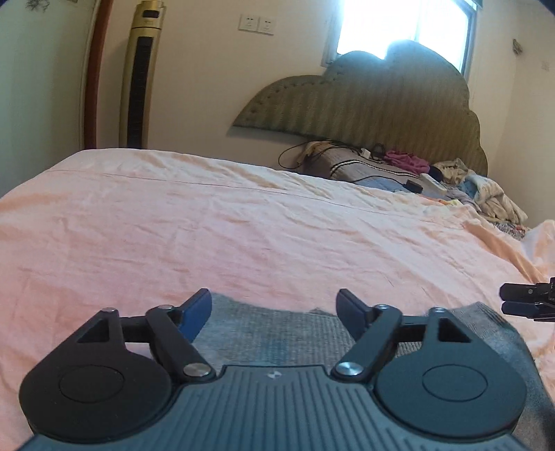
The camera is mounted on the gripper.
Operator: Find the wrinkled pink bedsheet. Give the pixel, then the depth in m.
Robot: [242, 226], 0.349m
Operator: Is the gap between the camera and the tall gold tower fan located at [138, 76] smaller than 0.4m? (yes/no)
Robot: no
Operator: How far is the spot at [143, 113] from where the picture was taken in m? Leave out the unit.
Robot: 0.852
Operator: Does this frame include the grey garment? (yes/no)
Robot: yes
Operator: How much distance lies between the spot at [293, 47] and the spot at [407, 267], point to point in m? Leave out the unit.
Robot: 1.142
